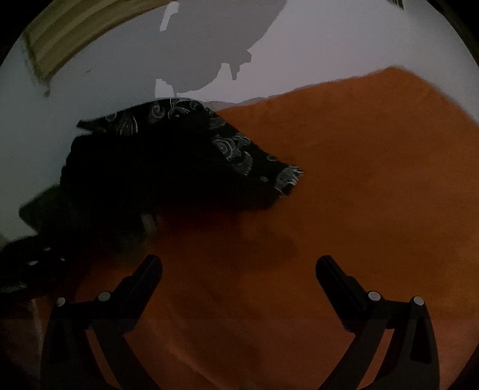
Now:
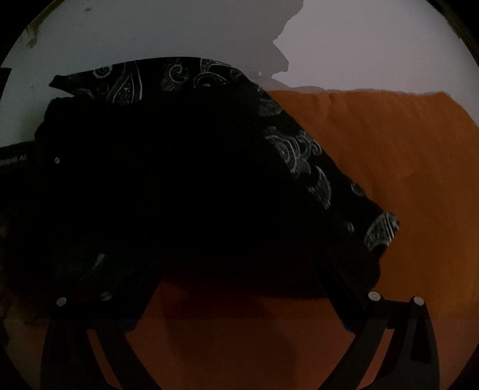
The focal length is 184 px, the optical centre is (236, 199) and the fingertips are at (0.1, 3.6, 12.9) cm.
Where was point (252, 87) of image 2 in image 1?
[205, 111]
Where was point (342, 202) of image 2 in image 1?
[256, 166]
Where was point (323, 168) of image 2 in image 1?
[249, 151]
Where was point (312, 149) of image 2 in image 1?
[243, 142]
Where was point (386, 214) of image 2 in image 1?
[289, 166]
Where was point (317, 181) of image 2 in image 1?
[243, 159]
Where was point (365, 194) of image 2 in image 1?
[278, 159]
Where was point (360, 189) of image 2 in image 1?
[274, 157]
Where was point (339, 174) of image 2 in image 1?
[260, 152]
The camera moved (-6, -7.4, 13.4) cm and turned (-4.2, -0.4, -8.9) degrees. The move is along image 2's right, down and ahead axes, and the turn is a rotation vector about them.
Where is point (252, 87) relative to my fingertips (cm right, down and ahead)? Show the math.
Same point in image 1: (205, 111)
Lens distortion: too large to triangulate
Depth ≈ 24.2 cm
Right of the camera ≈ 2.3 cm
Down from the camera ≈ -17.2 cm
From the fingertips = (right, down, depth) − fingertips = (2.3, -17.2, 24.2) − (0.1, 3.6, 12.9) = (2.2, -20.8, 11.3) cm
Is that point where the fingertips would close? no
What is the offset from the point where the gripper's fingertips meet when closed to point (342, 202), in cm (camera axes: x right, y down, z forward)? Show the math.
Same point in image 1: (256, 166)
Lens distortion: too large to triangulate
Depth ≈ 16.9 cm
Right of the camera ≈ 11.0 cm
Down from the camera ≈ 0.3 cm
From the fingertips = (right, down, depth) − fingertips = (11.0, 0.3, 16.9) − (0.1, 3.6, 12.9) = (10.9, -3.3, 4.0) cm
Is that point where the fingertips would close? no
